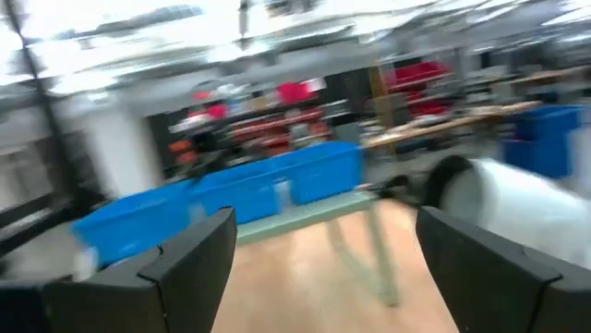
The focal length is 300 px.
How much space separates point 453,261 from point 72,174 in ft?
2.577

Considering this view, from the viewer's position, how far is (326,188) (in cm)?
41.0

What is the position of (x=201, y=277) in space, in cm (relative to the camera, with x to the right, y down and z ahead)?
(-2.5, 2.8, 7.7)

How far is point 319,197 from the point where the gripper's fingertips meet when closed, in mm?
303

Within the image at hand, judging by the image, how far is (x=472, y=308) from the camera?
7.7cm

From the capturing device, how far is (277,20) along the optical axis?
4.132m

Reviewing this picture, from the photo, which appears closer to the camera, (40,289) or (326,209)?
(40,289)

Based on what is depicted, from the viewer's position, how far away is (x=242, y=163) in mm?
593

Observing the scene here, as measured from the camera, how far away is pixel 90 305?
0.041 meters

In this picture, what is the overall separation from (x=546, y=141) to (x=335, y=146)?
303.2 cm

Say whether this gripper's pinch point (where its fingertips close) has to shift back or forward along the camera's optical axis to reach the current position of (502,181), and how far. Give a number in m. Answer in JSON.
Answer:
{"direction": "forward", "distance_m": 0.178}

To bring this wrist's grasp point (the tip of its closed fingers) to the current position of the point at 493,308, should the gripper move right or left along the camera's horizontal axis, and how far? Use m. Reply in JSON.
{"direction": "right", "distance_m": 0.036}

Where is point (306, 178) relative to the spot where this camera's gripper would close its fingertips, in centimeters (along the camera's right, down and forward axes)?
(0.2, -0.4, 29.0)

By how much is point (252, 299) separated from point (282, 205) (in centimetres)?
18.8

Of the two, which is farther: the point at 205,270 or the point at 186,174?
the point at 186,174

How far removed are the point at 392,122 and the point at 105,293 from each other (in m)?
3.575

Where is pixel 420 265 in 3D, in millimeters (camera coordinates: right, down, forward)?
(197, 156, 472)

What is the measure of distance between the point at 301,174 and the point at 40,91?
61.3 centimetres

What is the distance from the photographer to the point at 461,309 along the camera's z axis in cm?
8.2

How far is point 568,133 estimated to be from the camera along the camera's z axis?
102.91 inches

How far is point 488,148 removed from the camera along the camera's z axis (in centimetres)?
309.5

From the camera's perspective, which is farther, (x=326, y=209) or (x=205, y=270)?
(x=326, y=209)

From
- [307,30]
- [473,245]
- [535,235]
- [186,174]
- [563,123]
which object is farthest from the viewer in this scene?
[307,30]

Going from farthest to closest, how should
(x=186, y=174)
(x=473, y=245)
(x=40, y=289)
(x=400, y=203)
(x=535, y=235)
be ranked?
(x=400, y=203) → (x=186, y=174) → (x=535, y=235) → (x=473, y=245) → (x=40, y=289)

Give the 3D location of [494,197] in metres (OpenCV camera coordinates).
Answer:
(0.186, 0.028, 0.278)

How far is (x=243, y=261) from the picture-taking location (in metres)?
0.640

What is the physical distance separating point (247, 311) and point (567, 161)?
3.362 metres
